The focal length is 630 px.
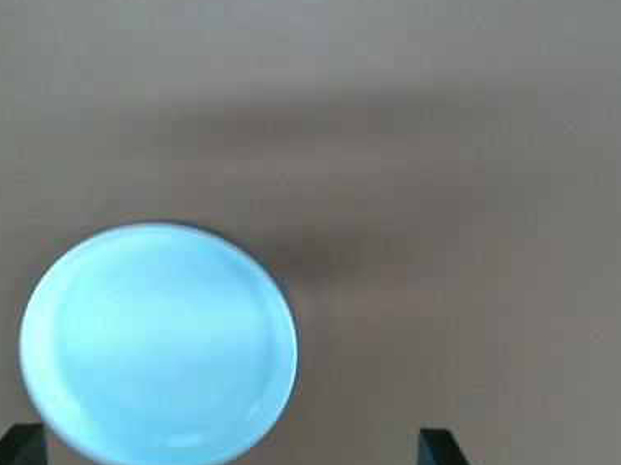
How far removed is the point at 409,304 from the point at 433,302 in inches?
0.67

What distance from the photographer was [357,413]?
47.0 centimetres

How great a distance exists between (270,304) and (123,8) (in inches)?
8.36

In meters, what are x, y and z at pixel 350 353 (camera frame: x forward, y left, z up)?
(0.455, -0.028, -0.086)

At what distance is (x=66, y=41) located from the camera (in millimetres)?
380

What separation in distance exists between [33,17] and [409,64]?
23.4 cm

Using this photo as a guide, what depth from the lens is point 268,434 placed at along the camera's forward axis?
471mm

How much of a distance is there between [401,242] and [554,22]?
0.17 meters

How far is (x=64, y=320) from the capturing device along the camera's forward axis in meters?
0.43

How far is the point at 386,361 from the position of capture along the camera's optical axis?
0.46 meters

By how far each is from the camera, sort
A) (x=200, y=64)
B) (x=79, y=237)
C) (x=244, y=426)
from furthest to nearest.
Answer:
1. (x=244, y=426)
2. (x=79, y=237)
3. (x=200, y=64)

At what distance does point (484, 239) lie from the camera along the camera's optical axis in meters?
0.44

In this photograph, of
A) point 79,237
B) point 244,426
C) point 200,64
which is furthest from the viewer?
point 244,426

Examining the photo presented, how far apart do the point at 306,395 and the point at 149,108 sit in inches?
9.10

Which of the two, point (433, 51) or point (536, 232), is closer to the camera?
point (433, 51)

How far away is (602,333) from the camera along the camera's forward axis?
0.46 m

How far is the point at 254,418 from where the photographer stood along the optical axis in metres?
0.45

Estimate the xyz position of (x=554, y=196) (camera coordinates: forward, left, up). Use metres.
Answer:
(0.430, -0.163, 0.024)

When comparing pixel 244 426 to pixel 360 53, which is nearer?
pixel 360 53

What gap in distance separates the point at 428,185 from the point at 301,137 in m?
0.09

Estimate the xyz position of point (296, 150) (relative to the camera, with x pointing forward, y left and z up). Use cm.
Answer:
(41.0, 0.9, 5.3)

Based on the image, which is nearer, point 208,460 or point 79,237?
point 79,237

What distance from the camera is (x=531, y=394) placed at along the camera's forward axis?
0.47m
